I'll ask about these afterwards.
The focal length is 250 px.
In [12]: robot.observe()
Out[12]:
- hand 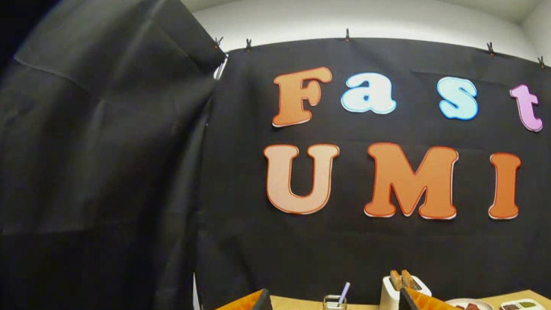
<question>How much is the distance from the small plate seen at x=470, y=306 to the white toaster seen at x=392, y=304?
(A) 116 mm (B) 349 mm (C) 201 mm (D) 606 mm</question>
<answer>B</answer>
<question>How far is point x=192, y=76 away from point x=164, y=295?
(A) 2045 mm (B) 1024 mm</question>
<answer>B</answer>
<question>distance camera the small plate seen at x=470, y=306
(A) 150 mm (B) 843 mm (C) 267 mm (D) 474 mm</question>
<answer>D</answer>
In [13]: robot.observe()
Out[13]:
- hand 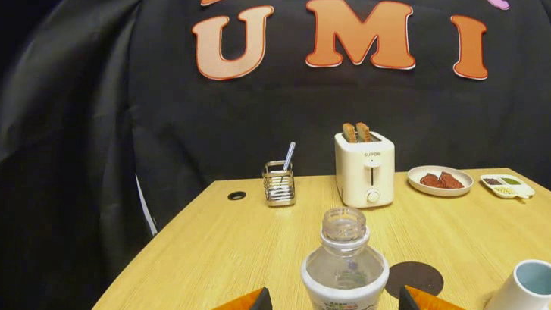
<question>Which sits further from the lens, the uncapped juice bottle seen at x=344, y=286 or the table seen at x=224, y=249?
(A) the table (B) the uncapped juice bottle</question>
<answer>A</answer>
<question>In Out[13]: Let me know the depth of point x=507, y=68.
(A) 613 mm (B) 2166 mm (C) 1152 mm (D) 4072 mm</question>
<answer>A</answer>
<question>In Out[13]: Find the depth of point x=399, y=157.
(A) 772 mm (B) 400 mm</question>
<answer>A</answer>
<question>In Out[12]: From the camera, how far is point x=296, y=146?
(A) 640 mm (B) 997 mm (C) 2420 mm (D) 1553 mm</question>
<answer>B</answer>
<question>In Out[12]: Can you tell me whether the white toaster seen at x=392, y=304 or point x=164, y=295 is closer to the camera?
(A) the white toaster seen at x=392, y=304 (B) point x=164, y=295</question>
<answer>A</answer>
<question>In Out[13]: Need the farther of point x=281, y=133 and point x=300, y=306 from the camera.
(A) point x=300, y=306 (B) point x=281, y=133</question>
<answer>B</answer>
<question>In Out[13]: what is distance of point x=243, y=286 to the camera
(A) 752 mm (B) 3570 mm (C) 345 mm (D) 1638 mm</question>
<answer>C</answer>
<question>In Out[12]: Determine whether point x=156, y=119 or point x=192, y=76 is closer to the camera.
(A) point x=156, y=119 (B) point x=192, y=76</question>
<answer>A</answer>
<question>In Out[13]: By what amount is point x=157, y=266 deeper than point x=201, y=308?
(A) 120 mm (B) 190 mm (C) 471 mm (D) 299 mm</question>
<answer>A</answer>
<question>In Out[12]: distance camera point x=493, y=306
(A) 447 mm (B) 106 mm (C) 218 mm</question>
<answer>A</answer>
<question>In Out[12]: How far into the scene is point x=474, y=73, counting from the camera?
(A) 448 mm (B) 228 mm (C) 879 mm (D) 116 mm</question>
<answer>C</answer>
